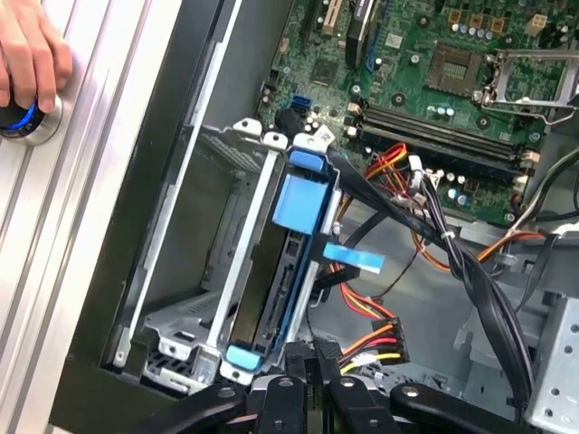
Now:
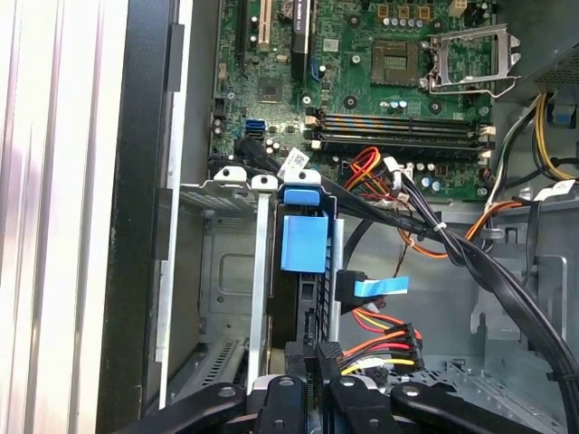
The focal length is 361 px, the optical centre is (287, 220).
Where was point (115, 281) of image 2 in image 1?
[127, 191]
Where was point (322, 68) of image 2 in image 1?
[378, 60]
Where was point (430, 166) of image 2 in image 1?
[460, 179]
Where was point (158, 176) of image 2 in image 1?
[185, 111]
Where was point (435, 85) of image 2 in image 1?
[489, 100]
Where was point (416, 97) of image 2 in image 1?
[466, 108]
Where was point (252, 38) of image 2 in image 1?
[319, 19]
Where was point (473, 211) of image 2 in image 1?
[496, 235]
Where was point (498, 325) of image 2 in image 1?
[484, 348]
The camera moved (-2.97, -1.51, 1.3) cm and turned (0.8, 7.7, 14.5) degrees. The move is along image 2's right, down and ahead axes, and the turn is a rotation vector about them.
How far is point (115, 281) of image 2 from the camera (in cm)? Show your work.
Match in image 1: (127, 191)
Lens distortion: small
Corrected for the turn = (127, 191) rotated by (-0.8, -7.7, -14.5) degrees = (64, 244)
Parallax in x = 64 − 115 = -51 px
Pixels from centre = 64 − 287 = -223 px
Depth = (focal length × move right − pixels from centre × move ahead) ÷ parallax = (361 × (-2.97) − (-223) × 1.3) ÷ (-51) = (-1072.17 − (-289.9)) ÷ (-51) = -782.27 ÷ (-51) = 15.3 cm
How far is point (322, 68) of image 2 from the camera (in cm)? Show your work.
Match in image 1: (378, 60)
Lens distortion: small
Corrected for the turn = (378, 60) rotated by (-0.8, -7.7, -14.5) degrees = (287, 57)
Parallax in x = 287 − 322 = -35 px
Pixels from centre = 287 − 287 = 0 px
Depth = (focal length × move right − pixels from centre × move ahead) ÷ parallax = (361 × (-2.97) − 0 × 1.3) ÷ (-35) = (-1072.17 − 0) ÷ (-35) = -1072.17 ÷ (-35) = 30.6 cm
